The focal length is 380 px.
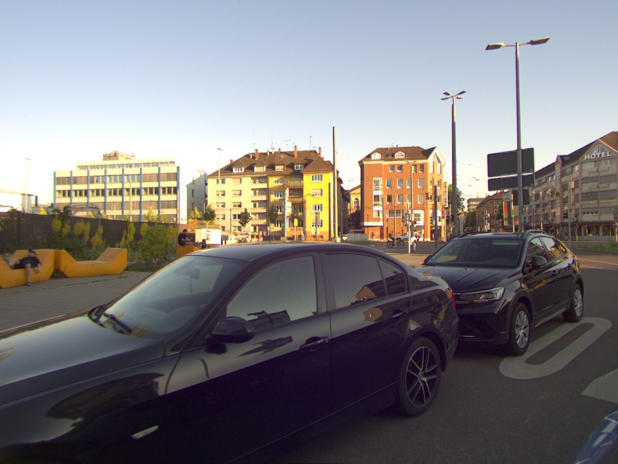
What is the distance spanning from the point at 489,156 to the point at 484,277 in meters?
13.0

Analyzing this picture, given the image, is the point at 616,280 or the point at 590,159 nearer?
the point at 616,280

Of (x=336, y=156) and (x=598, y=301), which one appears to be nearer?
(x=598, y=301)

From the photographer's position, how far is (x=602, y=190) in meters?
76.1

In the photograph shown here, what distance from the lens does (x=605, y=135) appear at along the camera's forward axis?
76717 mm

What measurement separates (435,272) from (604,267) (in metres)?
16.2

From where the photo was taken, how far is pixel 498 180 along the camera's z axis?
15.9 metres

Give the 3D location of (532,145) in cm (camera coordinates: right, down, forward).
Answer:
(880, -327, 1510)

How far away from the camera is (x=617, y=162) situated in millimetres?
74014

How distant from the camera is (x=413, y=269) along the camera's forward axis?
4004 millimetres

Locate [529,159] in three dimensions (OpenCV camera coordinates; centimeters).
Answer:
(871, -274, 1512)

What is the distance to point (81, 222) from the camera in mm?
19153

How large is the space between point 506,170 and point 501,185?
0.62 metres

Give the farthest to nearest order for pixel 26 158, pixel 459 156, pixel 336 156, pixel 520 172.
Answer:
1. pixel 26 158
2. pixel 459 156
3. pixel 336 156
4. pixel 520 172

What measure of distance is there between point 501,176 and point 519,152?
1.09 metres

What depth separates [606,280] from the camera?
11634mm

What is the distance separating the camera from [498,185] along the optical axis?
15.9m

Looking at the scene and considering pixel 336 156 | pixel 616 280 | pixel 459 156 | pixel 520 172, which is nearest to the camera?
pixel 616 280

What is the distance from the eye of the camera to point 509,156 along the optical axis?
15665 millimetres

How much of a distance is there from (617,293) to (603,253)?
1861cm

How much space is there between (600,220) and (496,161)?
78132 mm

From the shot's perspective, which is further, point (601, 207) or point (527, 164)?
point (601, 207)

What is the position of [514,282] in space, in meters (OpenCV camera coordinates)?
(2.49, 0.58, 4.66)
